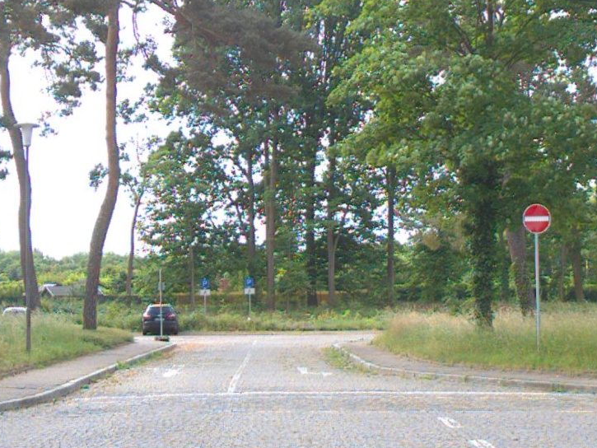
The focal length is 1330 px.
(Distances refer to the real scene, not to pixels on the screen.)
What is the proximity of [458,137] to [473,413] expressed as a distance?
17.5 m

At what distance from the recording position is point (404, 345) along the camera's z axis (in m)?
38.2

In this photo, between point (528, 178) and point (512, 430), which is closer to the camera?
point (512, 430)

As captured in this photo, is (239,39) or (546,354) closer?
(546,354)

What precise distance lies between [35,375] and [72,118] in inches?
1046

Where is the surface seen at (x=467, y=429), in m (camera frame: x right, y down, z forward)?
(2.04, 2.36, 15.99)

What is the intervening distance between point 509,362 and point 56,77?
29.8 m

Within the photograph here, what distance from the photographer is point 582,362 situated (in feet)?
86.5

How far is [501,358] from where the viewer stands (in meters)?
28.7

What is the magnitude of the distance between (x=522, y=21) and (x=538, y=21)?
6.28 ft

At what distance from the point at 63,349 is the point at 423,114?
11163 millimetres

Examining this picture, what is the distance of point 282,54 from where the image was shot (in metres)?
48.8

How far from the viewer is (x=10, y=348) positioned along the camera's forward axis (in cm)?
3094

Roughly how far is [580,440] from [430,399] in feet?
22.1

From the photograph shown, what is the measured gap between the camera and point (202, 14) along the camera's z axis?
150ft

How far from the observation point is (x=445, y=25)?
105 ft

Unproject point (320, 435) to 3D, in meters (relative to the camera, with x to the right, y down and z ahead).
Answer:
(0.25, 2.31, 15.17)

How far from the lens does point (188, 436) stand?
14.9 m

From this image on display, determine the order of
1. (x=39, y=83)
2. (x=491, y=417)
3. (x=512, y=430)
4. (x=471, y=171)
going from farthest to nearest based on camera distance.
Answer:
(x=39, y=83) → (x=471, y=171) → (x=491, y=417) → (x=512, y=430)

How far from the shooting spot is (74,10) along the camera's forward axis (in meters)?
27.8

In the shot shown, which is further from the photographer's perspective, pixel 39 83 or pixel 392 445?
pixel 39 83

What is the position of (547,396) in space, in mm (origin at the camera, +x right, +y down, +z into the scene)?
(4087, 2699, 21833)

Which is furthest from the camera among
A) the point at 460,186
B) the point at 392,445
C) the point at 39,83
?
the point at 39,83
